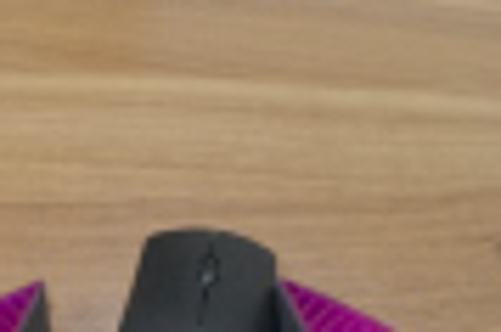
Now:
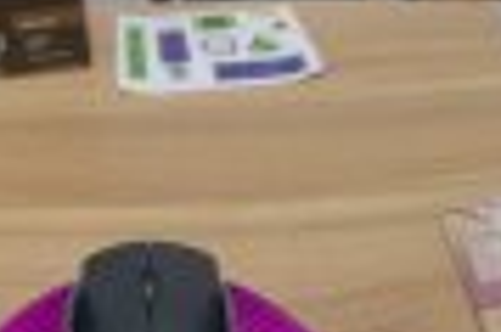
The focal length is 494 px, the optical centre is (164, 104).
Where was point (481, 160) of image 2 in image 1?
out of view
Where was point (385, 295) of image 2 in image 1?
[490, 201]
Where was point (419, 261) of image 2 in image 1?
out of view
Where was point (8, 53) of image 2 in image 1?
out of view
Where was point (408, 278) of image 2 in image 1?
out of view
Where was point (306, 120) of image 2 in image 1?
[388, 16]
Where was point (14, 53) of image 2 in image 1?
out of view
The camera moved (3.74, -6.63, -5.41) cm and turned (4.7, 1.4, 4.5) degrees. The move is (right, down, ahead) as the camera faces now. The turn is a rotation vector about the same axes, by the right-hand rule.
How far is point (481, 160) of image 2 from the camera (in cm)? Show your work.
Match in image 1: out of view, so can't triangulate
Estimated depth ≈ 36.5 cm
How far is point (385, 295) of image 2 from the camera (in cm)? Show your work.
Match in image 1: (490, 201)
Lens distortion: too large to triangulate
Estimated depth ≈ 28.2 cm
